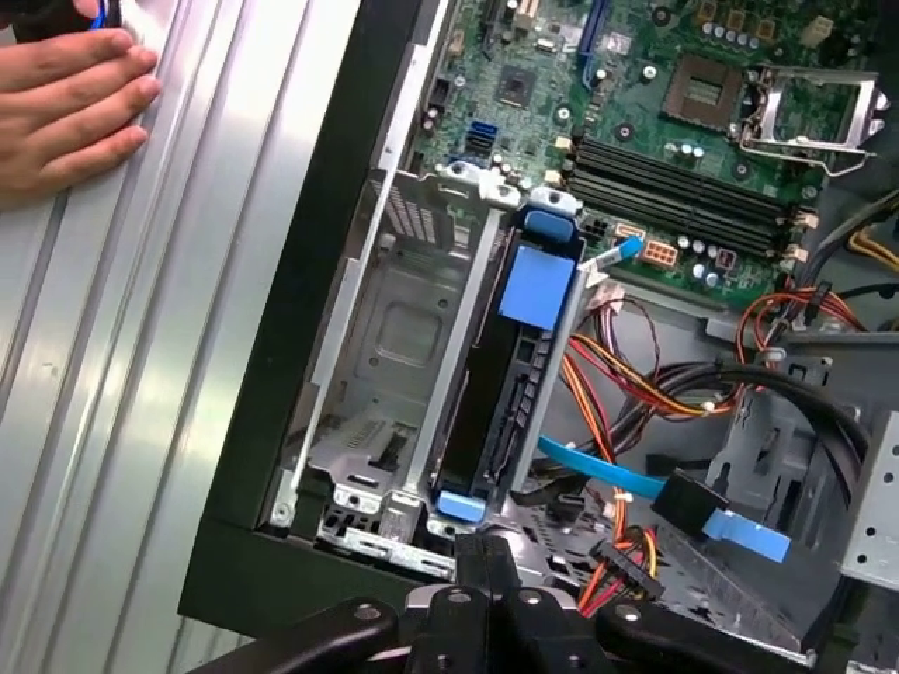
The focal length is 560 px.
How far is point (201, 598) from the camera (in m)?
0.184
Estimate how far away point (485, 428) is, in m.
0.203
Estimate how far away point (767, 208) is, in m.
0.331
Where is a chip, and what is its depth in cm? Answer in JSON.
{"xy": [704, 91], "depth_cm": 33.6}
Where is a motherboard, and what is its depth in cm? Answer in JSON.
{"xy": [615, 101], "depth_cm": 33.7}
